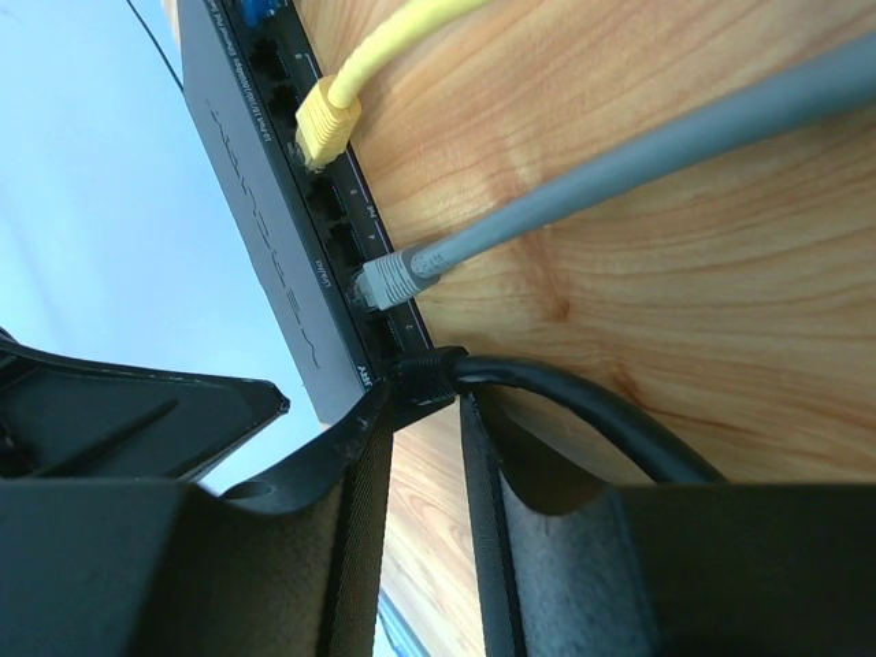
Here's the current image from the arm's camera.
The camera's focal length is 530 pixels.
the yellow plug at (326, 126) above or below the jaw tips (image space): Above.
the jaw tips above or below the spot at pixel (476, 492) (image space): Above.
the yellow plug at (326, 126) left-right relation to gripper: Left.
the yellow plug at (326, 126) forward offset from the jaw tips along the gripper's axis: 4.5 cm.
